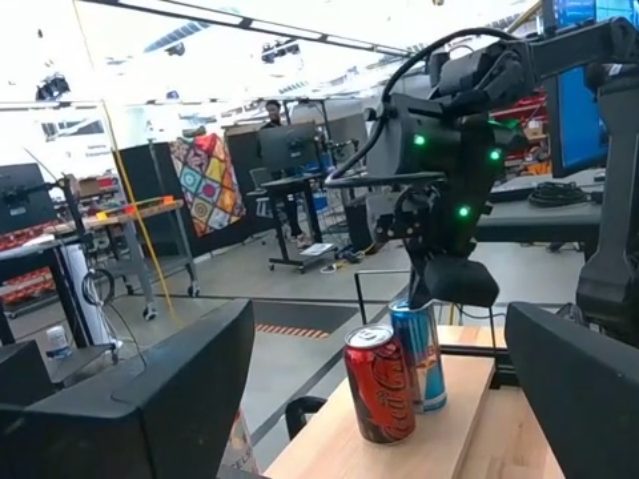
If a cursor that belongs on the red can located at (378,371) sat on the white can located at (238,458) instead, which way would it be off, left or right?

left

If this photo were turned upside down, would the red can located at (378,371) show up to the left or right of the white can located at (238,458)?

left

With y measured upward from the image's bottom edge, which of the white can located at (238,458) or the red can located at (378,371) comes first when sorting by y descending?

the red can

